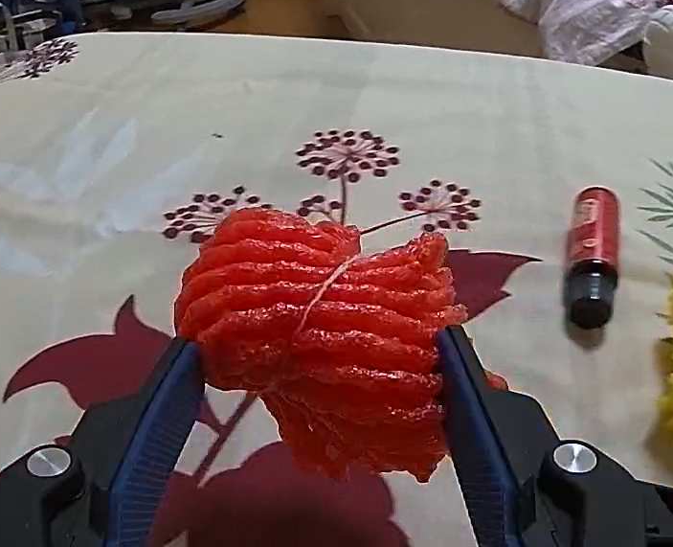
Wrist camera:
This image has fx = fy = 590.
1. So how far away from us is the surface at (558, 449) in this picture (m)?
0.080 meters.
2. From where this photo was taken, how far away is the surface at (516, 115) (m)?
0.360 meters.
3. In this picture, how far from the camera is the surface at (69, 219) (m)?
0.277 meters.
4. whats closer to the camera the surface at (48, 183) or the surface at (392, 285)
The surface at (392, 285).
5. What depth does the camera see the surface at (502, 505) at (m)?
0.076 meters.
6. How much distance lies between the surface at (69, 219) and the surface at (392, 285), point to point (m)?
0.216 meters.
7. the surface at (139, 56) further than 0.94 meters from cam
No.
